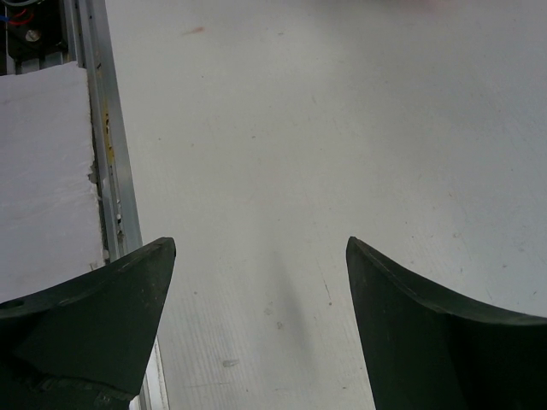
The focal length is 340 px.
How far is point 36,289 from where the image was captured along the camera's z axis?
0.312 m

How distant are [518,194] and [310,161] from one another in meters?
0.199

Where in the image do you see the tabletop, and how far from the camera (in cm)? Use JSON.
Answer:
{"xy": [342, 128], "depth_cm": 35.0}

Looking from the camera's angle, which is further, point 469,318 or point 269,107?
point 269,107

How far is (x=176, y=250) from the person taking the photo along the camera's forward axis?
31.8 cm

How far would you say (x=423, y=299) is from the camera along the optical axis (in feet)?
0.271

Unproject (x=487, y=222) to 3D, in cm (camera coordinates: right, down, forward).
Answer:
(19.8, 1.2, 30.7)

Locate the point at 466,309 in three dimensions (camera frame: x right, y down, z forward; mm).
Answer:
(43, 22, 74)

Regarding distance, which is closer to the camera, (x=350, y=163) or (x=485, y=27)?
(x=350, y=163)

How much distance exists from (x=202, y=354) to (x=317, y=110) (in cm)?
26.5

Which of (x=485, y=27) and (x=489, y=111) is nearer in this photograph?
(x=489, y=111)

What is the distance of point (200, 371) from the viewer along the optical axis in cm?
28.1

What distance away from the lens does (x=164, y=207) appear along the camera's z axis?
1.094 feet

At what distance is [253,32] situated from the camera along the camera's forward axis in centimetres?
40.2

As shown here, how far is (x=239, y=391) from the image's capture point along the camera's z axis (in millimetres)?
274

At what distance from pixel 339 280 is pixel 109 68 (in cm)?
36.4

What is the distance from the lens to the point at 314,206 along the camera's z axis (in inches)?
12.72

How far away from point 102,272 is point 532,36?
487mm
